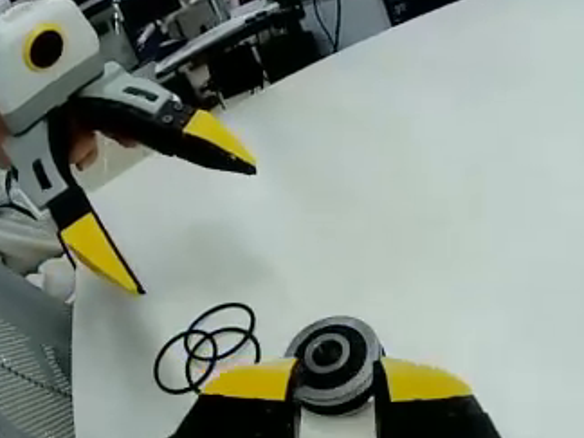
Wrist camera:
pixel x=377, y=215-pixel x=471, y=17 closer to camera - pixel x=377, y=215
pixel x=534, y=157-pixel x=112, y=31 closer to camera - pixel x=534, y=157
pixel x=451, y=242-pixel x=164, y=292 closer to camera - pixel x=451, y=242
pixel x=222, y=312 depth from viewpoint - 220 mm
